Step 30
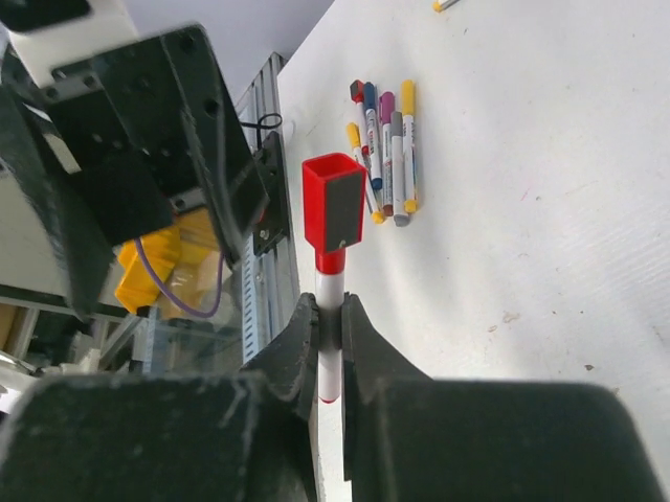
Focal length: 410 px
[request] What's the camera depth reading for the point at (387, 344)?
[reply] 9.6 centimeters
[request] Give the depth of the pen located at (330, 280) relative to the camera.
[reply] 12.2 centimeters
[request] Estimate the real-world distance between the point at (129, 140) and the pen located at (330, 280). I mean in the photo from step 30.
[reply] 17.2 centimeters
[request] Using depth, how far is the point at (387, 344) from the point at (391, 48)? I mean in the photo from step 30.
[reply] 43.3 centimeters
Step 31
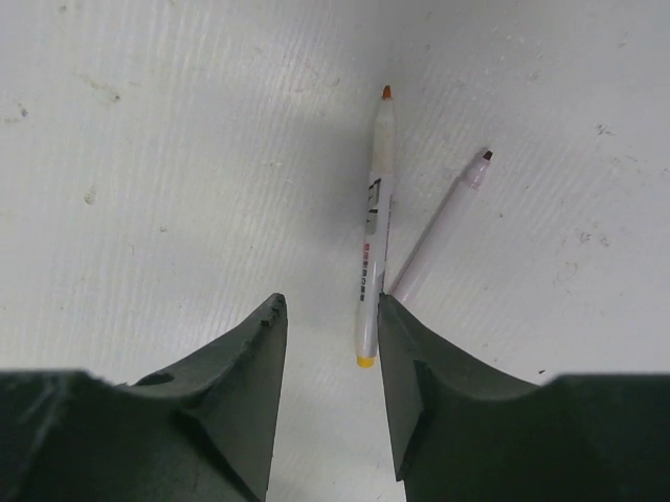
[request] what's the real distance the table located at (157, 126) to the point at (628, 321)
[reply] 23.7 centimeters
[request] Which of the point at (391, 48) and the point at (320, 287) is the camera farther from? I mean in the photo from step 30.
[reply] The point at (391, 48)
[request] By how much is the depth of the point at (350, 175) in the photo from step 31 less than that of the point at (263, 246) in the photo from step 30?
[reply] 35.7 centimeters
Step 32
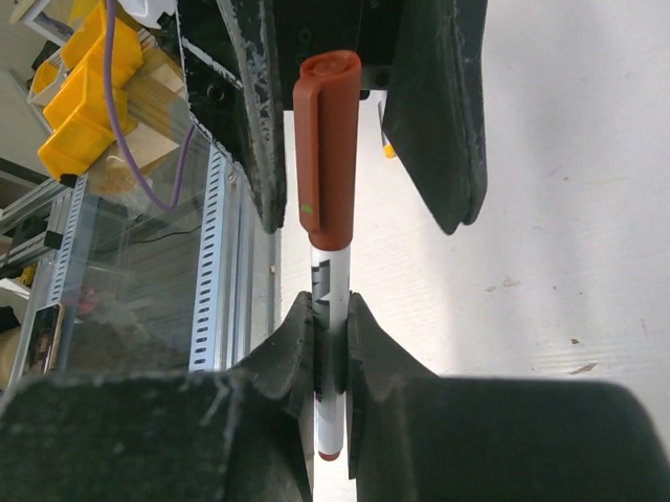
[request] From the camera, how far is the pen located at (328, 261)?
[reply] 10.6 centimeters
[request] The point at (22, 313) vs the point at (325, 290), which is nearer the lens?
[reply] The point at (325, 290)
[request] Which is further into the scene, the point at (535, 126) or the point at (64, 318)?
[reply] The point at (64, 318)
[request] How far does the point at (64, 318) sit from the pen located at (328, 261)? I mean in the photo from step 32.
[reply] 65.9 centimeters
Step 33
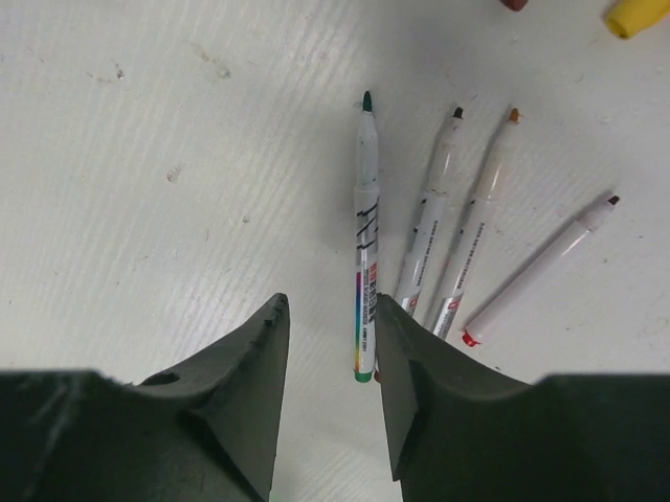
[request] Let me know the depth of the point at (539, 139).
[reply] 15.2 centimeters
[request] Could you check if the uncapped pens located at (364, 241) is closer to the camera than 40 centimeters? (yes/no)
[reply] Yes
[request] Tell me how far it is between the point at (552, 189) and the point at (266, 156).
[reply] 11.5 centimeters
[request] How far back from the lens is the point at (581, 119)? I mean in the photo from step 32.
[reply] 28.3 centimeters
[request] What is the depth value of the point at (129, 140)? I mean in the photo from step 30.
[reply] 22.8 centimeters
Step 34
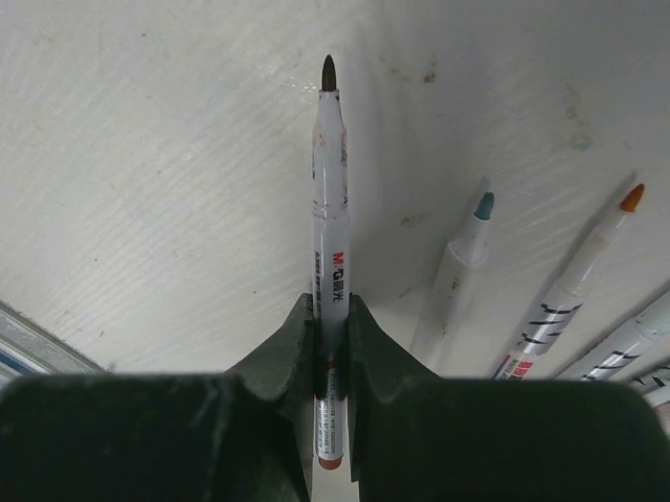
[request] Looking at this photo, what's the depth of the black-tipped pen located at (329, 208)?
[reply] 10.2 centimeters
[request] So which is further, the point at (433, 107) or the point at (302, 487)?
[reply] The point at (433, 107)
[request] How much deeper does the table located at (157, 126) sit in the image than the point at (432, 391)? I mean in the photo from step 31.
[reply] 10.3 centimeters
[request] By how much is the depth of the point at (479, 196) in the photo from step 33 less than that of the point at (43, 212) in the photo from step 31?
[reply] 3.3 centimeters
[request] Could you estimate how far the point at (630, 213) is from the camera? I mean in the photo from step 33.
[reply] 16.1 centimeters
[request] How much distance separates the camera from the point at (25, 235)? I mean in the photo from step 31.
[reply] 19.7 centimeters
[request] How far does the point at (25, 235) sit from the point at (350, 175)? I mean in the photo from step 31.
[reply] 16.1 centimeters
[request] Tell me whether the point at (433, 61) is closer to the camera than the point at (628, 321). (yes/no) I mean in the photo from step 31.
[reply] Yes
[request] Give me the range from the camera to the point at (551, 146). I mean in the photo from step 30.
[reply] 27.1 centimeters
